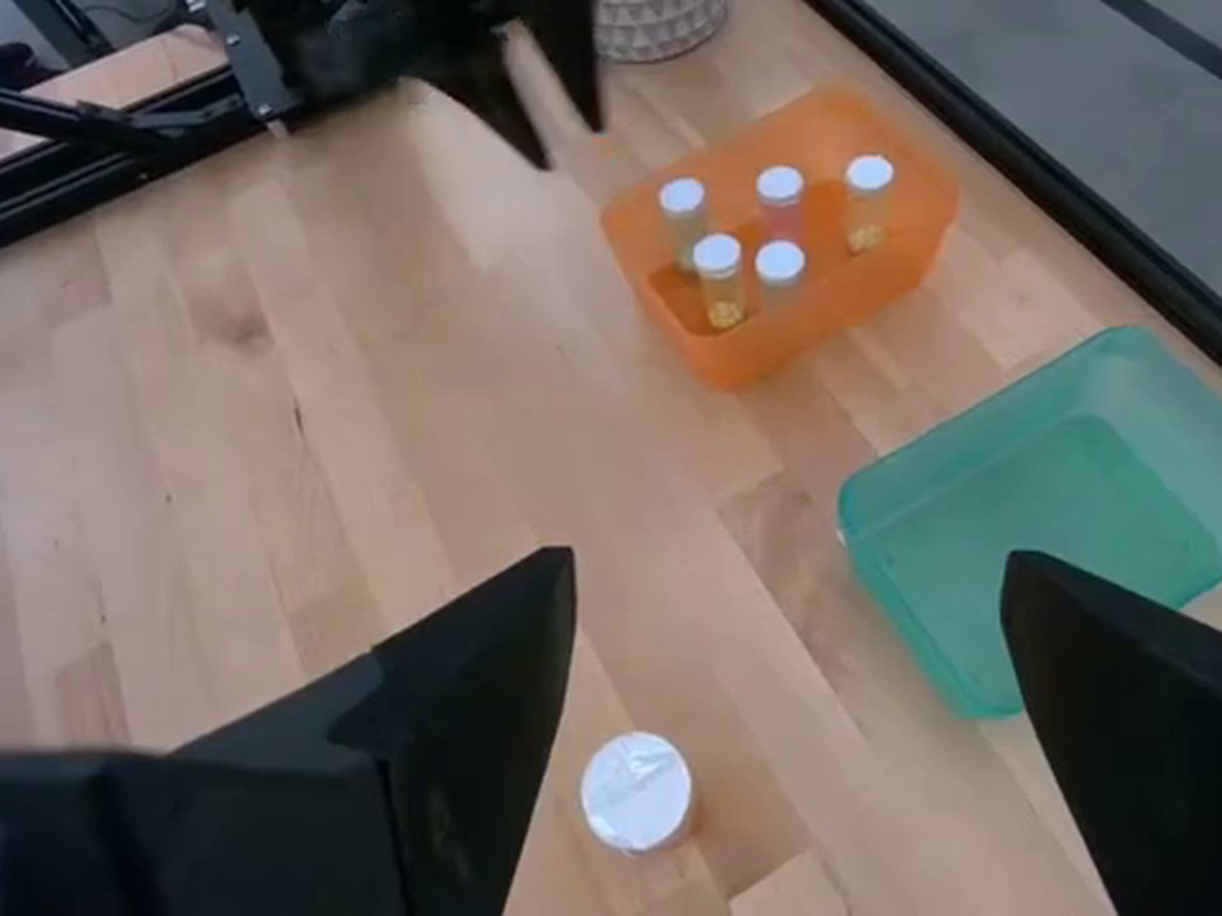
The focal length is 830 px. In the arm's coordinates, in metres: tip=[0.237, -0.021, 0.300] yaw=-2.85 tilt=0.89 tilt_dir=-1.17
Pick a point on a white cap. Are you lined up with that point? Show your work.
White cap: pixel (639, 776)
Going straight down, the gripper lands at: (833, 841)
Offset right in the picture ≈ -0.077 m
Offset up in the picture ≈ 0.018 m
Picture right, in the arm's axes = (cos(yaw), sin(yaw)) = (cos(-2.85), sin(-2.85)) = (-0.958, -0.287)
Picture up, in the arm's axes = (-sin(yaw), cos(yaw)) = (0.287, -0.958)
Move = offset right × picture right + offset up × picture up = -0.077 × (-0.958, -0.287) + 0.018 × (0.287, -0.958) = (0.079, 0.005) m
Target = tip + move = (0.237, -0.021) + (0.079, 0.005) = (0.316, -0.016) m
Length of the move = √(0.079² + 0.005²) = 0.079 m
Lined up (within 0.02 m)? 0.079 ≥ 0.02, so no
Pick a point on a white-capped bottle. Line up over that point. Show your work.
White-capped bottle: pixel (682, 195)
Going straight down, the gripper lands at: (833, 841)
Offset right in the picture ≈ -0.065 m
Offset up in the picture ≈ 0.354 m
Picture right, in the arm's axes = (cos(yaw), sin(yaw)) = (cos(-2.85), sin(-2.85)) = (-0.958, -0.287)
Picture up, in the arm's axes = (-sin(yaw), cos(yaw)) = (0.287, -0.958)
Move = offset right × picture right + offset up × picture up = -0.065 × (-0.958, -0.287) + 0.354 × (0.287, -0.958) = (0.164, -0.320) m
Target = tip + move = (0.237, -0.021) + (0.164, -0.320) = (0.401, -0.341) m
Length of the move = √(0.164² + (-0.320)²) = 0.360 m
Lined up to begin with (within 0.02 m)? 0.360 ≥ 0.02, so no
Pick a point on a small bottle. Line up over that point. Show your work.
Small bottle: pixel (871, 174)
Going straight down, the gripper lands at: (833, 841)
Offset right in the picture ≈ 0.049 m
Offset up in the picture ≈ 0.356 m
Picture right, in the arm's axes = (cos(yaw), sin(yaw)) = (cos(-2.85), sin(-2.85)) = (-0.958, -0.287)
Picture up, in the arm's axes = (-sin(yaw), cos(yaw)) = (0.287, -0.958)
Move = offset right × picture right + offset up × picture up = 0.049 × (-0.958, -0.287) + 0.356 × (0.287, -0.958) = (0.055, -0.355) m
Target = tip + move = (0.237, -0.021) + (0.055, -0.355) = (0.292, -0.376) m
Length of the move = √(0.055² + (-0.355)²) = 0.359 m
Lined up to begin with (within 0.02 m)? 0.359 ≥ 0.02, so no
